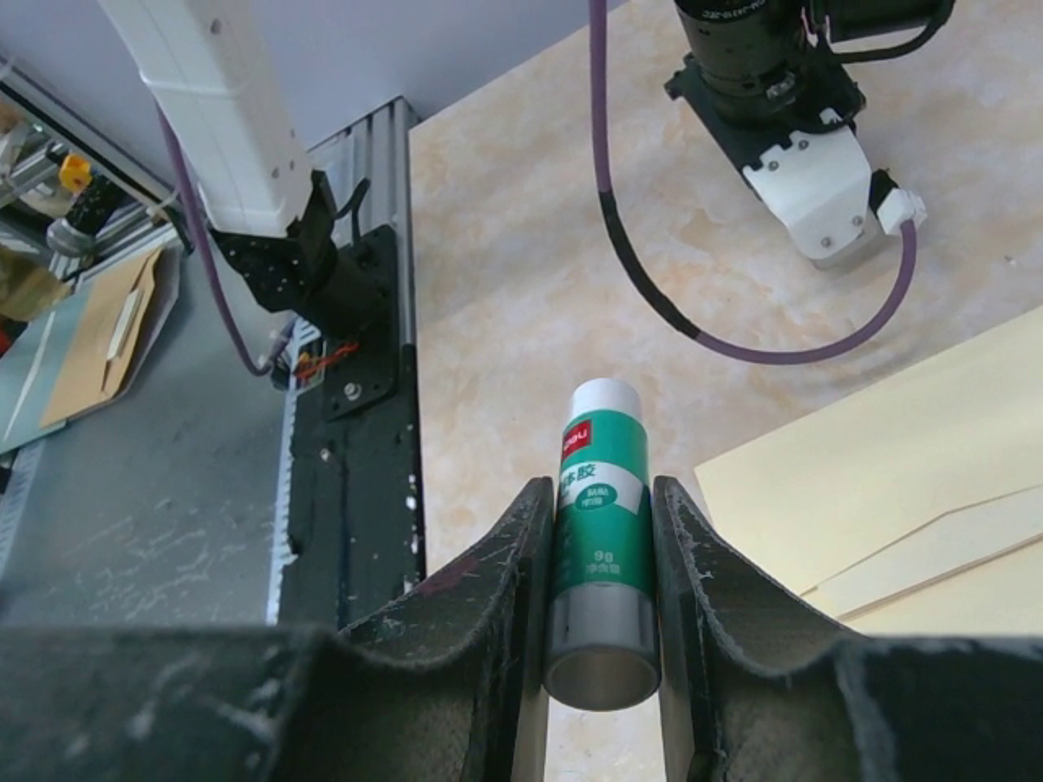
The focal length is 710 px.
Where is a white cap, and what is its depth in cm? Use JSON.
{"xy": [603, 395], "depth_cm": 16.0}
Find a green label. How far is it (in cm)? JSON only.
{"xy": [603, 553], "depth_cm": 12.2}
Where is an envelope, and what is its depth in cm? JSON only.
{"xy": [1025, 408], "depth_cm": 35.0}
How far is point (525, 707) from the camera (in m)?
0.093
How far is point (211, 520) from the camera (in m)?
0.564
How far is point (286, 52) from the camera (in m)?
0.720
